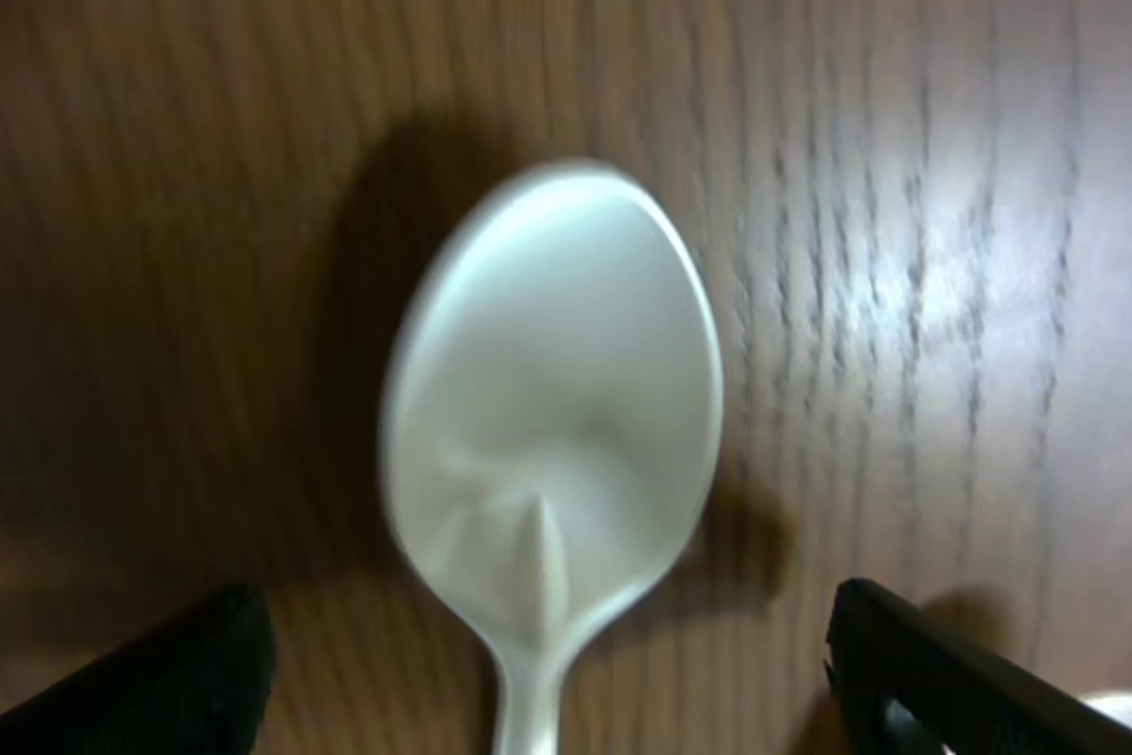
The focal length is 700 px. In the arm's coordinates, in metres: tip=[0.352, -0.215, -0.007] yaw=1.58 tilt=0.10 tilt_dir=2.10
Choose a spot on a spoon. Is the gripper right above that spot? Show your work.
Spoon: at (552, 397)
Going straight down, the gripper lands at: (536, 638)
Gap right in the picture ≈ 0.001 m
Gap up in the picture ≈ 0.037 m
Picture right, in the arm's axes = (cos(yaw), sin(yaw)) = (cos(1.58), sin(1.58)) = (-0.009, 1.000)
Picture up, in the arm's axes = (-sin(yaw), cos(yaw)) = (-1.000, -0.009)
Move = gap right · picture right + gap up · picture up = 0.001 · (-0.009, 1.000) + 0.037 · (-1.000, -0.009) = (-0.037, 0.001) m
New position = tip + move = (0.352, -0.215) + (-0.037, 0.001) = (0.315, -0.214) m
Distance to move = √((-0.037)² + 0.001²) = 0.037 m
Lined up (within 0.02 m)? 0.037 ≥ 0.02, so no
